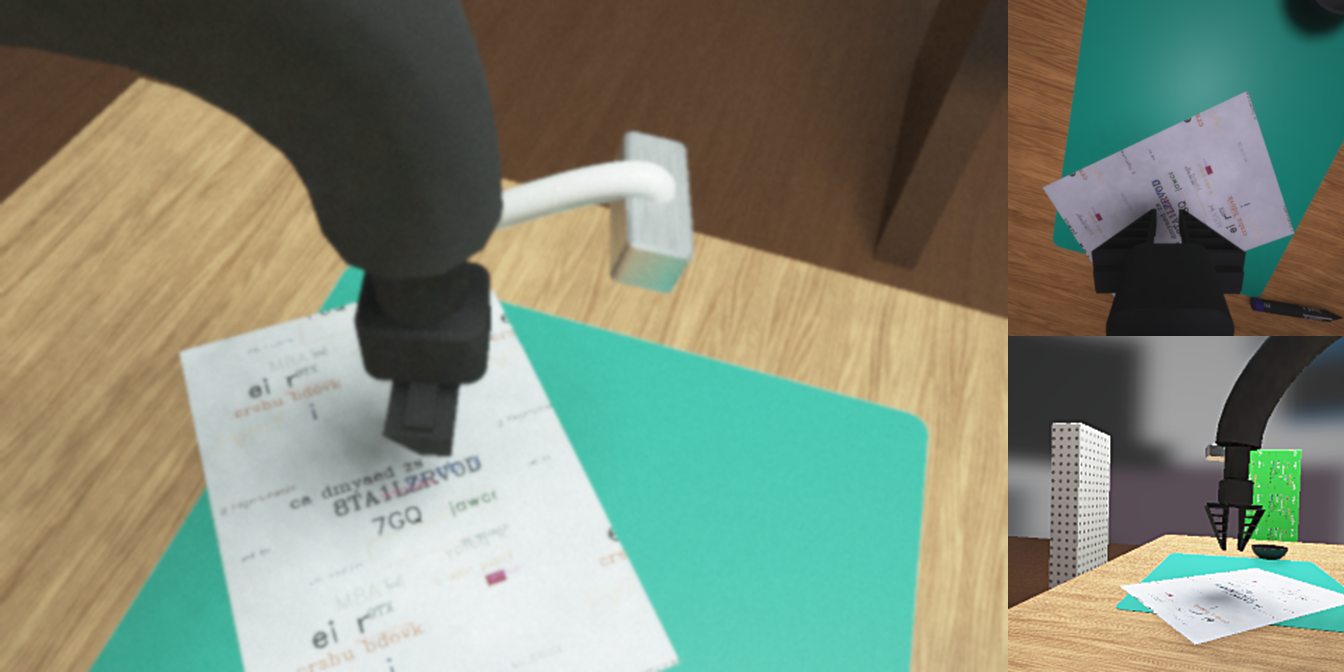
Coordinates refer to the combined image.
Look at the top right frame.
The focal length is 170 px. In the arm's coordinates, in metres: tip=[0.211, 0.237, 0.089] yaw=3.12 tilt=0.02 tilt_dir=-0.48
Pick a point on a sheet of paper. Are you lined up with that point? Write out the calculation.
Sheet of paper: at (1184, 174)
Going straight down, the gripper lands at: (1168, 193)
Gap right in the image ≈ 0.022 m
Gap up in the image ≈ 0.027 m
Image right, in the arm's axes = (cos(yaw), sin(yaw)) = (cos(3.12), sin(3.12)) = (-1.000, 0.022)
Image up, in the arm's axes = (-sin(yaw), cos(yaw)) = (-0.022, -1.000)
Move = gap right × image right + gap up × image up = 0.022 × (-1.000, 0.022) + 0.027 × (-0.022, -1.000) = (-0.023, -0.027) m
Target = tip + move = (0.211, 0.237) + (-0.023, -0.027) = (0.188, 0.210) m
Distance to move = √((-0.023)² + (-0.027)²) = 0.035 m
Lined up (within 0.02 m)? 0.035 ≥ 0.02, so no
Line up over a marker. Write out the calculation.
Marker: at (1293, 310)
Going straight down, the gripper lands at: (1168, 193)
Gap right in the image ≈ 0.193 m
Gap up in the image ≈ -0.182 m
Image right, in the arm's axes = (cos(yaw), sin(yaw)) = (cos(3.12), sin(3.12)) = (-1.000, 0.022)
Image up, in the arm's axes = (-sin(yaw), cos(yaw)) = (-0.022, -1.000)
Move = gap right × image right + gap up × image up = 0.193 × (-1.000, 0.022) + (-0.182) × (-0.022, -1.000) = (-0.189, 0.186) m
Target = tip + move = (0.211, 0.237) + (-0.189, 0.186) = (0.022, 0.423) m
Distance to move = √((-0.189)² + 0.186²) = 0.265 m
Lined up already (within 0.02 m)? 0.265 ≥ 0.02, so no
